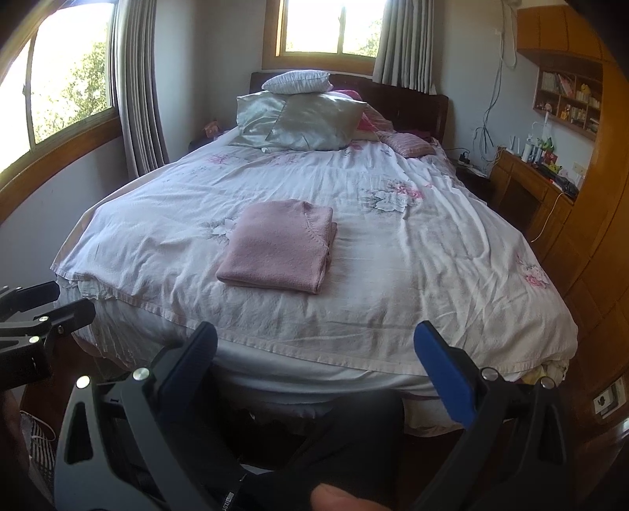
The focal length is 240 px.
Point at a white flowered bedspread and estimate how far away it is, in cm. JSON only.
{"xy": [433, 256], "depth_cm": 57.2}
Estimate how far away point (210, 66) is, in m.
1.692
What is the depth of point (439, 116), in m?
1.663
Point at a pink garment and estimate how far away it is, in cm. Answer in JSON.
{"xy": [279, 246], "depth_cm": 50.3}
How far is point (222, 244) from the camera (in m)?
0.557
